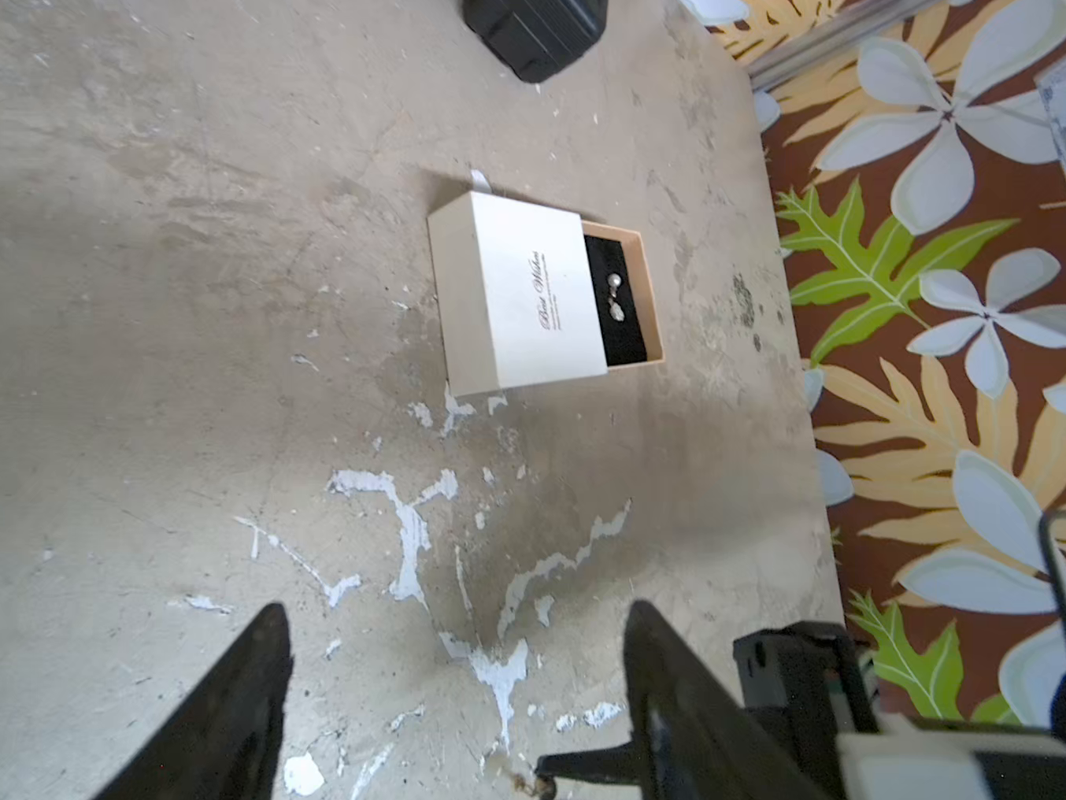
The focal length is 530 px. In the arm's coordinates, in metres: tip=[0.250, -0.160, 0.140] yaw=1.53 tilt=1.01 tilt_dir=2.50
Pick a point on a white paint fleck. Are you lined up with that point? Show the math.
White paint fleck: at (300, 772)
Spot straight below the gripper: (222, 578)
Offset right in the image ≈ 0.037 m
Offset up in the image ≈ -0.064 m
Image right, in the arm's axes = (cos(yaw), sin(yaw)) = (cos(1.53), sin(1.53)) = (0.041, 0.999)
Image up, in the arm's axes = (-sin(yaw), cos(yaw)) = (-0.999, 0.041)
Move = offset right × image right + offset up × image up = 0.037 × (0.041, 0.999) + (-0.064) × (-0.999, 0.041) = (0.065, 0.034) m
Target = tip + move = (0.250, -0.160) + (0.065, 0.034) = (0.315, -0.126) m
Length of the move = √(0.065² + 0.034²) = 0.073 m
Lined up (within 0.02 m)? 0.073 ≥ 0.02, so no
